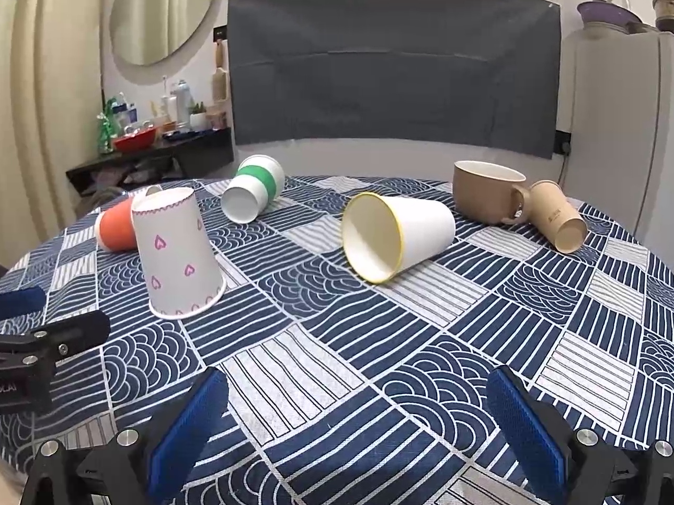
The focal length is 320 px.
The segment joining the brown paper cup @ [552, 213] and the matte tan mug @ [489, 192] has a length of 84 millimetres.
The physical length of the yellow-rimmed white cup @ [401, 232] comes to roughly 98 millimetres.
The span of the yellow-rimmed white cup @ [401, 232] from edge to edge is 68 millimetres.
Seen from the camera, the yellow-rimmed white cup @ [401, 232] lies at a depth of 234 millimetres.
